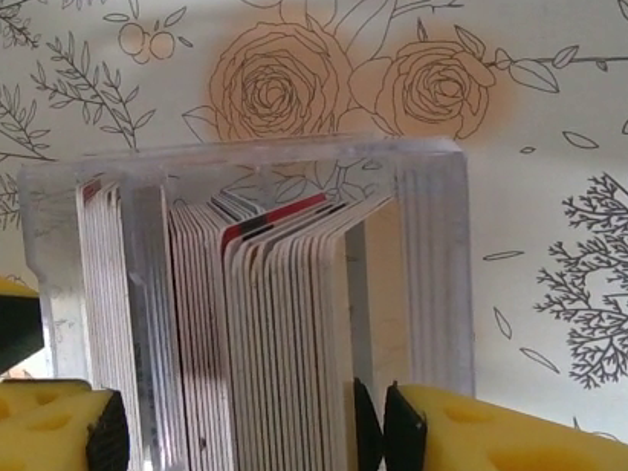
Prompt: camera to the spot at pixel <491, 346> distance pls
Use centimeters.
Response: Maybe 15.7 cm.

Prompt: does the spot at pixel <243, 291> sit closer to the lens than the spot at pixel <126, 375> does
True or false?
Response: True

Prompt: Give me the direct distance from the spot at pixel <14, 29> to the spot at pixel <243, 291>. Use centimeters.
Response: That's roughly 14.2 cm.

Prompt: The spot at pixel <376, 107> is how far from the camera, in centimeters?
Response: I'd say 15.4 cm.

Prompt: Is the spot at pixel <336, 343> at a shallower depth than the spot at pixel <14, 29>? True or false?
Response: True

